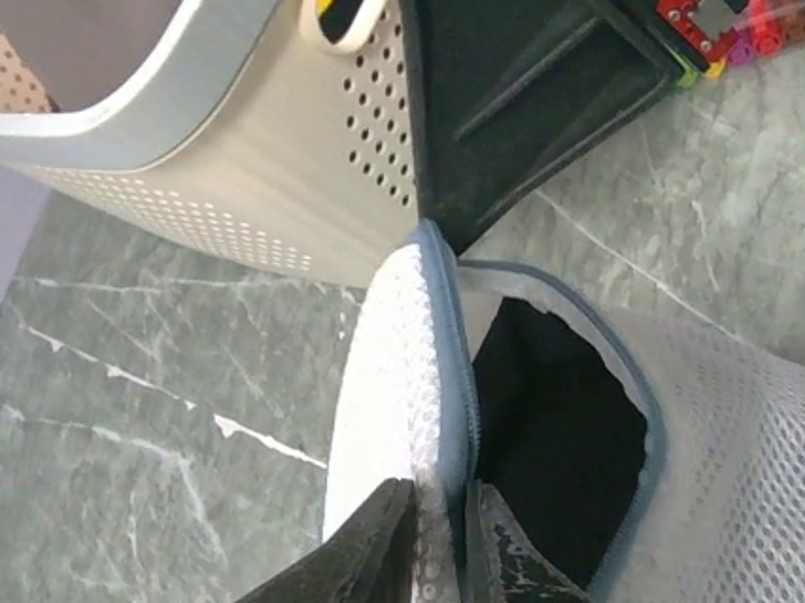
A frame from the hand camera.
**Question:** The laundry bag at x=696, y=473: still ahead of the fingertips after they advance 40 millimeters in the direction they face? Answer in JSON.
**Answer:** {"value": false}

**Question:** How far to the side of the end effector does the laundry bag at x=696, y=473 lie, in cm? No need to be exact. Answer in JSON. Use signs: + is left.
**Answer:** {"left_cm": -6}

